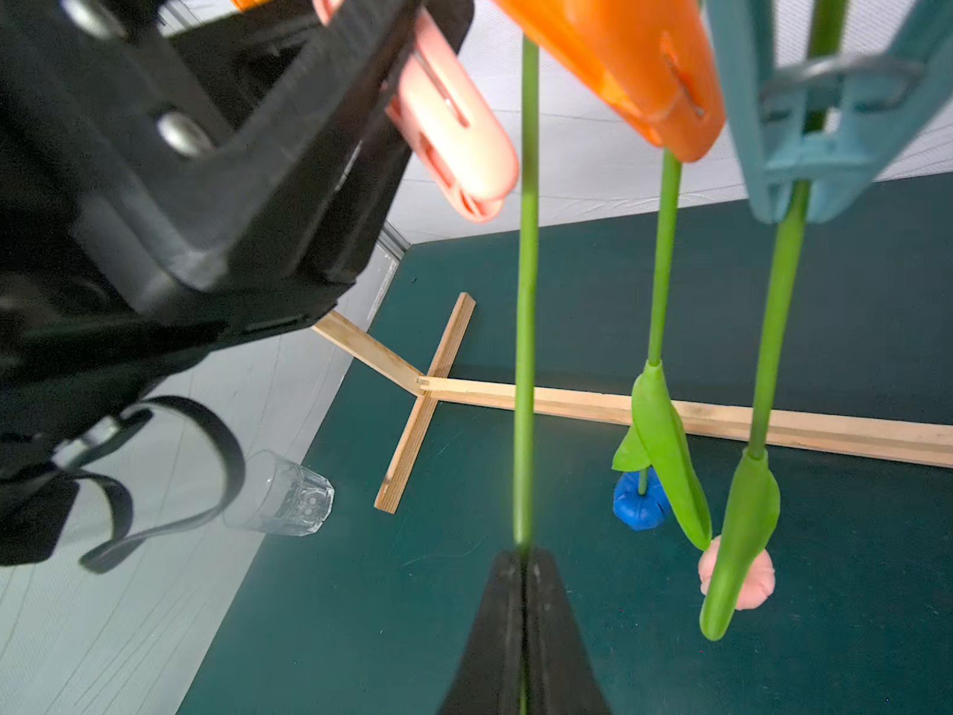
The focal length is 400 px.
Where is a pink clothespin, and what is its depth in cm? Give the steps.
Pixel: (457, 142)
Edges: (408, 144), (482, 97)
Apparent size = sqrt((482 - 408)^2 + (144 - 97)^2) = 88 px
Real size: about 1.9 cm
Depth = focal length * real size / apparent size = 400 * 1.9 / 88 = 8.6 cm
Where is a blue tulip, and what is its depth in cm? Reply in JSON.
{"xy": [635, 507], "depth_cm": 32.3}
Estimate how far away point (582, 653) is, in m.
0.06
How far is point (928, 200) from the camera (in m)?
0.35
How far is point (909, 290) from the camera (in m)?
0.32
